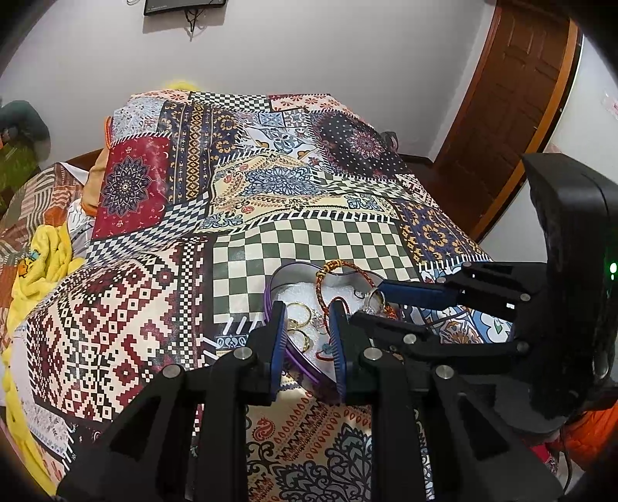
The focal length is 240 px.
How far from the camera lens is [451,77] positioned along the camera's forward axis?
128.3 centimetres

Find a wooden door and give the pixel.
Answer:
(513, 108)

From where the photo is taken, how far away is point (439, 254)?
275mm

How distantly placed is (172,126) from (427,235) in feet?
1.675

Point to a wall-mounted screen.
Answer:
(181, 5)

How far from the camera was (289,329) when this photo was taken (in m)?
0.148

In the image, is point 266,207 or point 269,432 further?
point 266,207

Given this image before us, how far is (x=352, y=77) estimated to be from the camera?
1181 mm

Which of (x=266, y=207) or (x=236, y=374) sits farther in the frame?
(x=266, y=207)

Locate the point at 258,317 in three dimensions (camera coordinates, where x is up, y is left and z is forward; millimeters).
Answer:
(-52, 39, 172)

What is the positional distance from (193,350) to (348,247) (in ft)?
0.557

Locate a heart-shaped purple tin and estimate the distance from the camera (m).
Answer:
[270, 285], 0.156 m

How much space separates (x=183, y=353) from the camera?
0.473 feet

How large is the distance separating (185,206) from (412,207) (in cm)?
36.6

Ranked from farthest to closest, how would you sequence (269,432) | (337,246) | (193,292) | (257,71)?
(257,71), (337,246), (193,292), (269,432)

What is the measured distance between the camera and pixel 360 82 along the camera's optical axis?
4.003ft

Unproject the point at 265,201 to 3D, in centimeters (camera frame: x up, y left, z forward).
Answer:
(5.6, 5.2, 26.8)

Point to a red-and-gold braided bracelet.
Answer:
(336, 266)

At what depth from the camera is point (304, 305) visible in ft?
0.533

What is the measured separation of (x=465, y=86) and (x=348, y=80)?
111.7 cm

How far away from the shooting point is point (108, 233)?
304 millimetres
